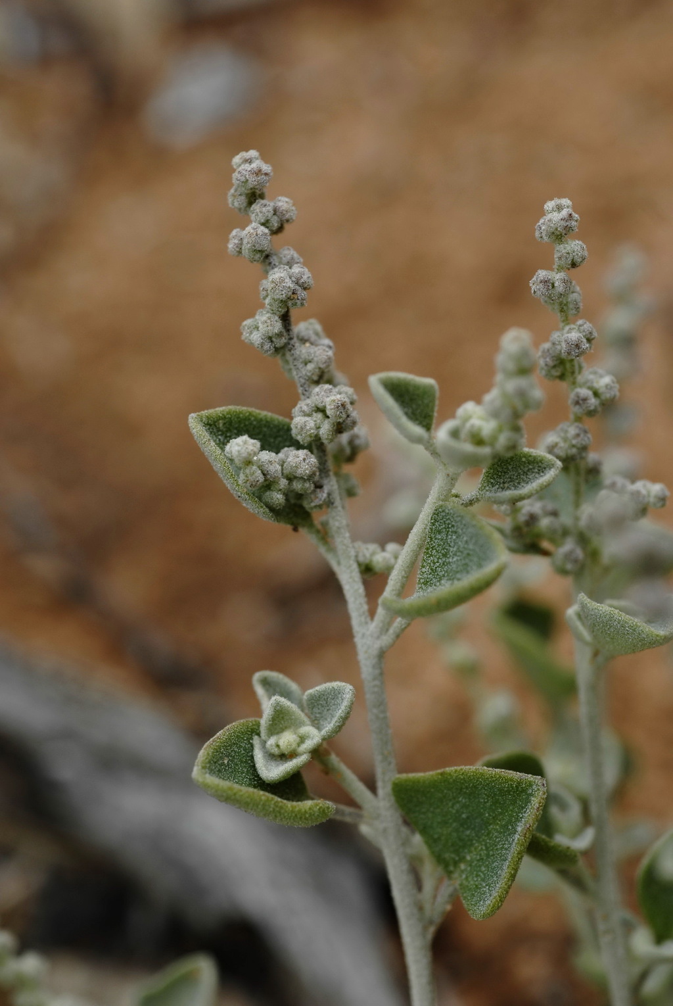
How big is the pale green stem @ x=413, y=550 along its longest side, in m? 0.016 meters
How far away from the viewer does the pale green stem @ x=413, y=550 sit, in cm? 13.6 centimeters
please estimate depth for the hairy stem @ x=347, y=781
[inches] 5.7 inches
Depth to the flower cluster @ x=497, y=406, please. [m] 0.120 meters
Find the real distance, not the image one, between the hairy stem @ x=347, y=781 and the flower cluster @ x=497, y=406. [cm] 4.3 centimeters
